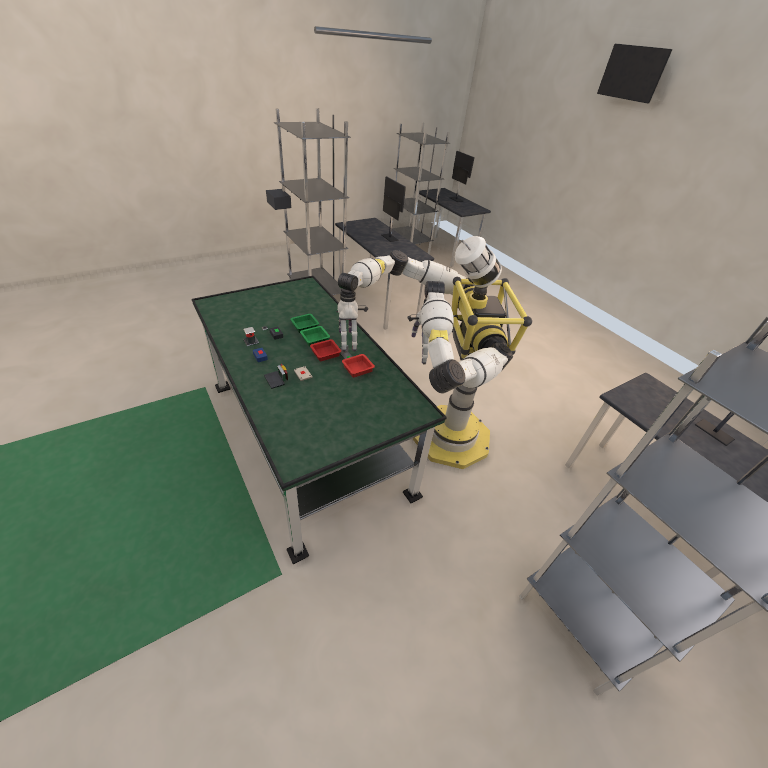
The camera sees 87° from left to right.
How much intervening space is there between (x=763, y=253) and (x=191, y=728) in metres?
5.029

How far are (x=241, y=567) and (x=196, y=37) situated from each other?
4546 mm

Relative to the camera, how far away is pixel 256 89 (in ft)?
13.651

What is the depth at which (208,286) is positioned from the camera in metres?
4.398

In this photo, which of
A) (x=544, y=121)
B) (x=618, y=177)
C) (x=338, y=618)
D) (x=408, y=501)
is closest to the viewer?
(x=338, y=618)

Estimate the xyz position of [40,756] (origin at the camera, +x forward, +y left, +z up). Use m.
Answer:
(1.607, 1.375, -1.491)

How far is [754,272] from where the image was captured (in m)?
3.450

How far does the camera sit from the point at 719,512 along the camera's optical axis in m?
1.373

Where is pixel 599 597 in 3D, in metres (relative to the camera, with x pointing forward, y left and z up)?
(2.033, -1.092, -1.082)

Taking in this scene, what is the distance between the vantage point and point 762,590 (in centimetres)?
118.1

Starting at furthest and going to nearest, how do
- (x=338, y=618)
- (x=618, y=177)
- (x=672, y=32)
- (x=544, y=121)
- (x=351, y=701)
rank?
(x=544, y=121), (x=618, y=177), (x=672, y=32), (x=338, y=618), (x=351, y=701)

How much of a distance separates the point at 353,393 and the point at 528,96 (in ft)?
15.261

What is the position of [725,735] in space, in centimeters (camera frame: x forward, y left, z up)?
(183.5, -156.1, -160.7)

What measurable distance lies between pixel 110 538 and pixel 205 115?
403.1cm

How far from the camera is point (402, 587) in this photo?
7.230 ft

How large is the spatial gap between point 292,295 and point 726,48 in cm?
395.6

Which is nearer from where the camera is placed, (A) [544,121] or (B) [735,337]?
(B) [735,337]

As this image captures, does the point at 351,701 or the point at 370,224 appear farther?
the point at 370,224

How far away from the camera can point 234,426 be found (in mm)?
2955

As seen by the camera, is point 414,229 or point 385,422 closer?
point 385,422

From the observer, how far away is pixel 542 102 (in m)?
4.595

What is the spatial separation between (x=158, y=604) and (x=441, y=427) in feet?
6.418

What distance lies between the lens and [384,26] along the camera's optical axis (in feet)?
14.502
